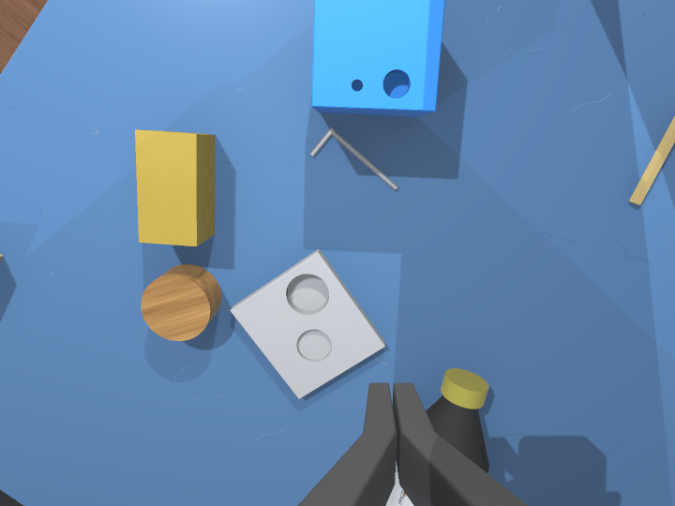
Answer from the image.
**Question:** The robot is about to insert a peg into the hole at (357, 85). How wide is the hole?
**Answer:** ~6 mm

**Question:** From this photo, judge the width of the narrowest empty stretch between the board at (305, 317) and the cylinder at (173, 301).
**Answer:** ~9 mm

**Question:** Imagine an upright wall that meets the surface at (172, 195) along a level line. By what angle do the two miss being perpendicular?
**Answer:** ~0°

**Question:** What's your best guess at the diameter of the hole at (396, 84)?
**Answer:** ~14 mm

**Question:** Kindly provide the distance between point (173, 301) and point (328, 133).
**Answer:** ~154 mm

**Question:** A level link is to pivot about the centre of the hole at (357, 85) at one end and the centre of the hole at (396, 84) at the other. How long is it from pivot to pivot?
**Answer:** ~20 mm

